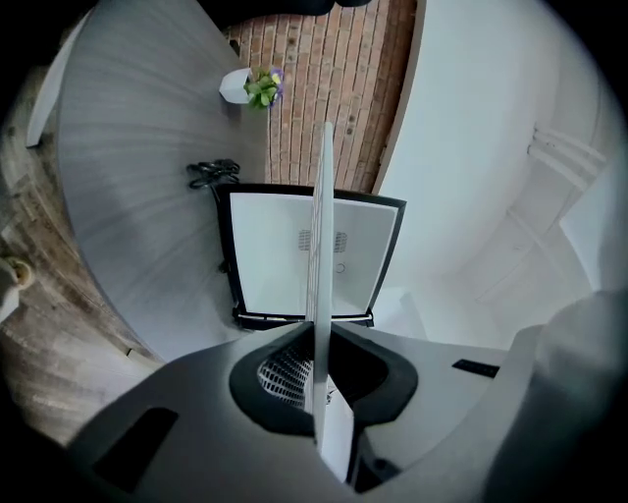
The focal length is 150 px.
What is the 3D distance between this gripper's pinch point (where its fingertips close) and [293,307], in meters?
0.41

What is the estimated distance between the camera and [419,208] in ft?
2.91

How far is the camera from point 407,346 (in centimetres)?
5.8

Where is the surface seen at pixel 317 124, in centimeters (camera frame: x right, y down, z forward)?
(1.3, -67.6, 65.1)

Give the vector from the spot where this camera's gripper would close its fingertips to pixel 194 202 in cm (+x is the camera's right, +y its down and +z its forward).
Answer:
(-24.5, -14.7, 12.8)

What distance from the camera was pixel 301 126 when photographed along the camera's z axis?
25.80 inches

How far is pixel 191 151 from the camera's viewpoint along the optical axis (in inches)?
7.66

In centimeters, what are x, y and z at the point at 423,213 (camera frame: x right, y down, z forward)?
(77.9, -26.5, 91.2)

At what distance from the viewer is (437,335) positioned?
3.544ft

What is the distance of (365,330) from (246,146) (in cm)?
59.7

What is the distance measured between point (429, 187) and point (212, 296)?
47.58 inches

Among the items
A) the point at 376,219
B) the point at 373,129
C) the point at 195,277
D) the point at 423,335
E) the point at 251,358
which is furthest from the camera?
the point at 423,335

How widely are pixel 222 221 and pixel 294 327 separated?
35.0 centimetres

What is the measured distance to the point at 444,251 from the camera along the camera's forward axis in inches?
47.47

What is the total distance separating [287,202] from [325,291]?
0.912 feet

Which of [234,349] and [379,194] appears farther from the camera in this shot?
[379,194]

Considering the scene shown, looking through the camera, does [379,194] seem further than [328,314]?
Yes

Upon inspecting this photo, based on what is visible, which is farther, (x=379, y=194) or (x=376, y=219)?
(x=379, y=194)

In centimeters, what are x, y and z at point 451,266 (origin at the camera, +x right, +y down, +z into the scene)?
(169.0, 20.2, 144.1)

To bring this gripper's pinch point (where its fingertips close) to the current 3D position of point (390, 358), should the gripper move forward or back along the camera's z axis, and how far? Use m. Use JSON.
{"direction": "back", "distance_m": 0.058}

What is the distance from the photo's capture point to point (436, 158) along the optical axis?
25.18 inches

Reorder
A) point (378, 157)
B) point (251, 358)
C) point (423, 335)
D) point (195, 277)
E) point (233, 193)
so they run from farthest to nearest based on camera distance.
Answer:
point (423, 335)
point (378, 157)
point (233, 193)
point (195, 277)
point (251, 358)

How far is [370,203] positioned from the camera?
336 mm

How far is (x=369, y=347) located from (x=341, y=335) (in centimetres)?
1.8

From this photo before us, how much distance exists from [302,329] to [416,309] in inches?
65.84

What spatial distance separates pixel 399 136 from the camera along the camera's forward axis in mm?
583

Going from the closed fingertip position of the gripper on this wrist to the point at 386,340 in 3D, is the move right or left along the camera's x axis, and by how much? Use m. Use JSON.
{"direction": "right", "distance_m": 0.029}
